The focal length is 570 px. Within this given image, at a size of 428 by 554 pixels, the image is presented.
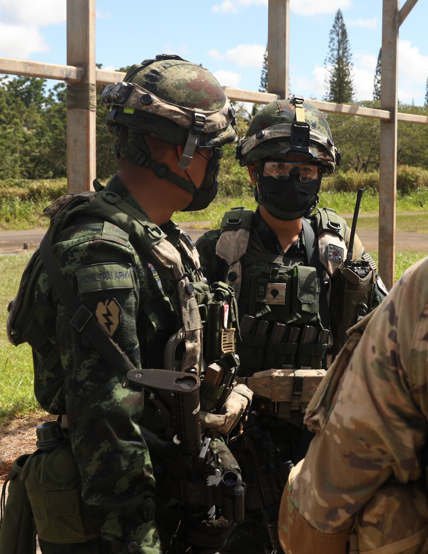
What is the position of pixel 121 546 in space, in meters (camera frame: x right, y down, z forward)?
(-0.26, 0.76, 1.62)

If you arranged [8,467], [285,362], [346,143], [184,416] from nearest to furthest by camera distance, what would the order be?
1. [184,416]
2. [285,362]
3. [8,467]
4. [346,143]

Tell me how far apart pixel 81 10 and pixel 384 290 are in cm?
221

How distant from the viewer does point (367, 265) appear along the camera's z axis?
2891 mm

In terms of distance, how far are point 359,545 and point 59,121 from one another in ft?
116

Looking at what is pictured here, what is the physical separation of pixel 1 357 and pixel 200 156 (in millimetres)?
4254

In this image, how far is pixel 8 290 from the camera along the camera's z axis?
8.38 metres

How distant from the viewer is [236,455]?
2.78 metres

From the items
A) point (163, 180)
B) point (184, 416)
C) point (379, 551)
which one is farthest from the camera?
point (163, 180)

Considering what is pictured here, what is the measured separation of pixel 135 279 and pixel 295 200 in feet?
4.51

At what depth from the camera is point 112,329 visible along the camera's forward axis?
165cm

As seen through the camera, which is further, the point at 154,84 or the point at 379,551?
the point at 154,84

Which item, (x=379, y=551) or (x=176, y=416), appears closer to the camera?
(x=379, y=551)

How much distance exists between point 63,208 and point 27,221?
17.8 m

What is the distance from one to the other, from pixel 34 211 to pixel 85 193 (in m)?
18.8

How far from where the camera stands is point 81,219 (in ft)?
6.05

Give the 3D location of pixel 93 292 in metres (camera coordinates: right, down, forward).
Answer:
(-0.35, 0.04, 1.64)

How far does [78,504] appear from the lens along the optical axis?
1733 millimetres

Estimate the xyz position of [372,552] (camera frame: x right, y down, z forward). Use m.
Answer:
(0.31, 0.54, 1.13)

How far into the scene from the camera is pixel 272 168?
2.97m

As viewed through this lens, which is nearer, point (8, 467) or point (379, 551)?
point (379, 551)

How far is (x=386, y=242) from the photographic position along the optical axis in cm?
569

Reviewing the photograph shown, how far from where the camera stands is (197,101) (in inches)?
81.5
